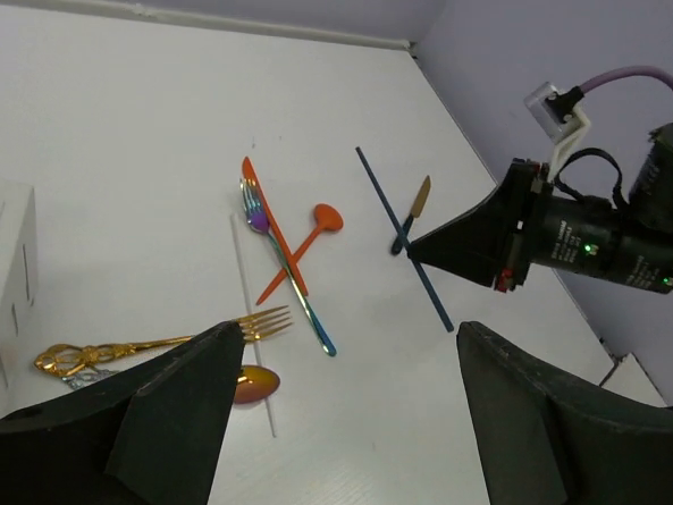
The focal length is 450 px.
1. Which side of the orange-red spoon at column 329, row 221 needs a block so the gold fork at column 64, row 360 can't slide sideways into it, right or left, from the camera's view?
left
2. Relative to the gold fork at column 64, row 360, does the orange-red spoon at column 329, row 221 belong to the background or the foreground of the shot?
the background
3. If the image is covered over from the bottom upward, is the orange-red spoon at column 329, row 221 hidden before the gold fork at column 64, row 360?
no
4. Suppose the orange-red spoon at column 329, row 221 and the gold fork at column 64, row 360 were aligned directly in front of the lens, one behind the other. Which would hide the other, the gold fork at column 64, row 360 or the orange-red spoon at column 329, row 221?
the gold fork
5. After the wrist spins the camera half a turn around its viewing axis, where would the orange-red spoon at column 329, row 221 be relative to the gold fork at column 64, row 360: left or right?
left
